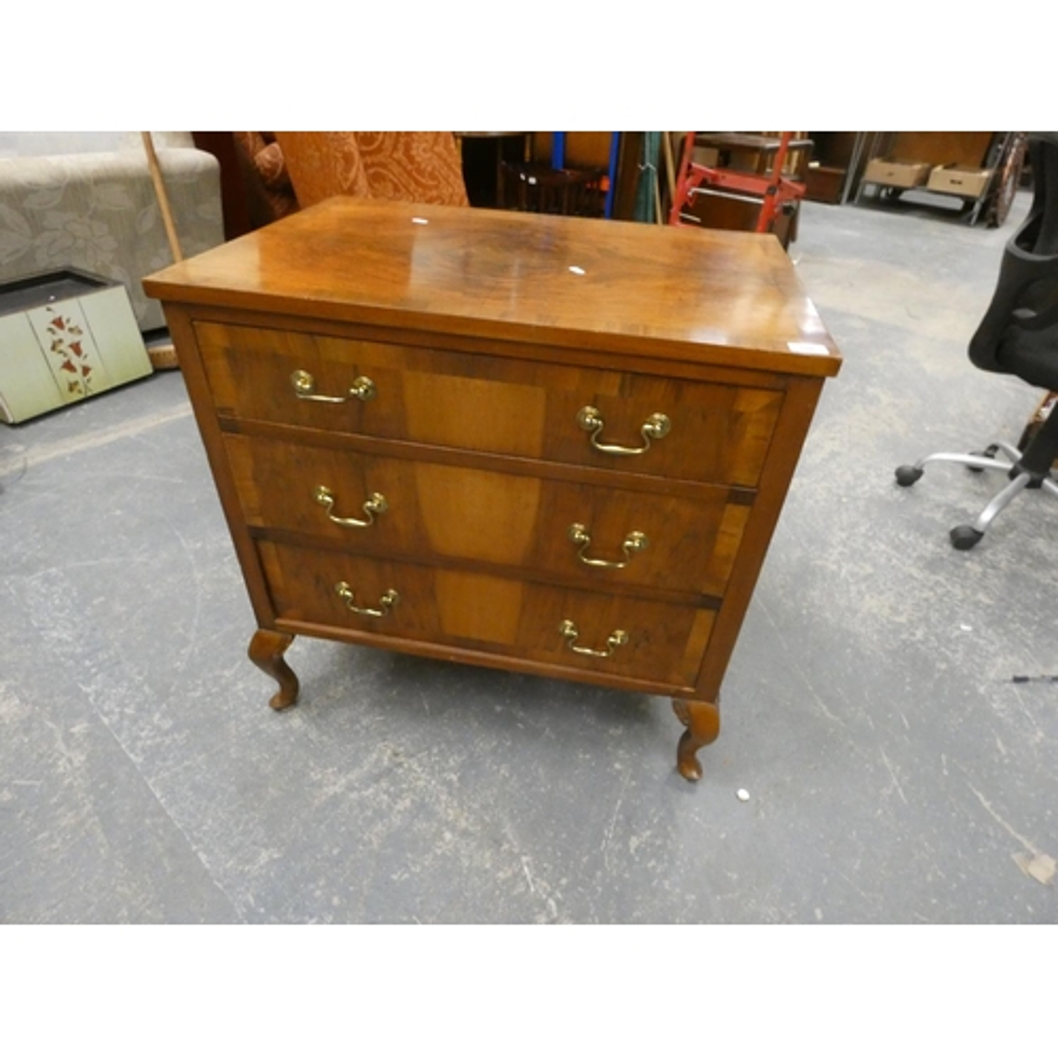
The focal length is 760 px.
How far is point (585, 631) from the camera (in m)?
1.07
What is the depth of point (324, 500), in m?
1.00
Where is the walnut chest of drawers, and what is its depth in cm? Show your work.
Pixel: (500, 434)
Opposite edges: (189, 384), (786, 485)
Size in pixels = sqrt((786 - 189)^2 + (485 - 384)^2) = 605 px
True size: about 75.0 cm
Distance from the camera = focal length * true size / size in pixels = 760 * 75.0 / 605 = 94.2 cm
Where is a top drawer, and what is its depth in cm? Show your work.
Pixel: (491, 403)
Opposite edges: (204, 360), (767, 441)
Size in pixels = sqrt((767 - 204)^2 + (441 - 360)^2) = 569 px
True size: about 66.1 cm
Distance from the camera = focal length * true size / size in pixels = 760 * 66.1 / 569 = 88.3 cm
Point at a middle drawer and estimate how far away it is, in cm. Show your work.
Pixel: (491, 515)
Opposite edges: (238, 481), (737, 549)
Size in pixels = sqrt((737 - 238)^2 + (549 - 481)^2) = 504 px
True size: about 65.0 cm
Distance from the camera = focal length * true size / size in pixels = 760 * 65.0 / 504 = 98.0 cm
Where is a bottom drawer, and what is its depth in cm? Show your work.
Pixel: (487, 614)
Opposite edges: (267, 576), (703, 648)
Size in pixels = sqrt((703 - 267)^2 + (648 - 576)^2) = 442 px
True size: about 63.2 cm
Distance from the camera = focal length * true size / size in pixels = 760 * 63.2 / 442 = 108.7 cm
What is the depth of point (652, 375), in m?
0.83
